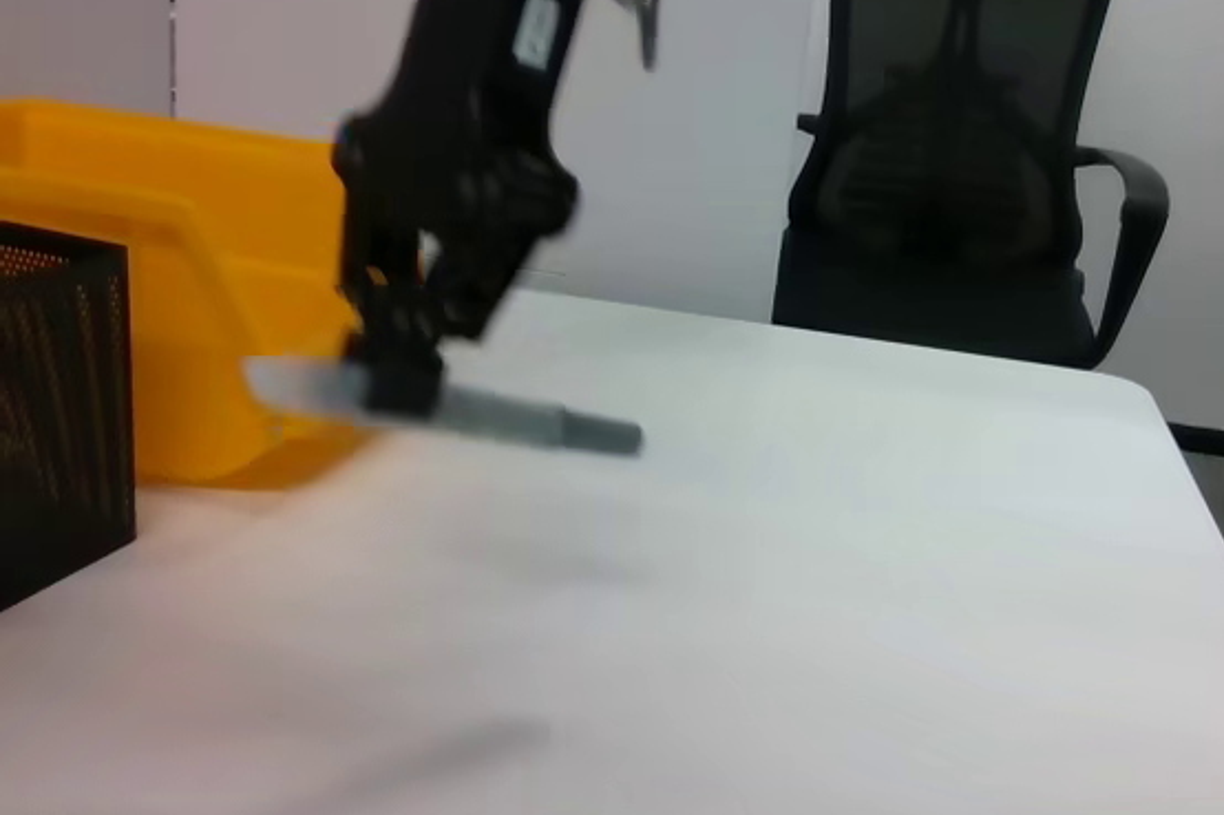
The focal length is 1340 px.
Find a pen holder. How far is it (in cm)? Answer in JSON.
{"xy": [67, 369], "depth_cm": 43.9}
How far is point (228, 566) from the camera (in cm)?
47.8
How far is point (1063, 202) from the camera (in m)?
2.26
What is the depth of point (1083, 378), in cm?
79.3
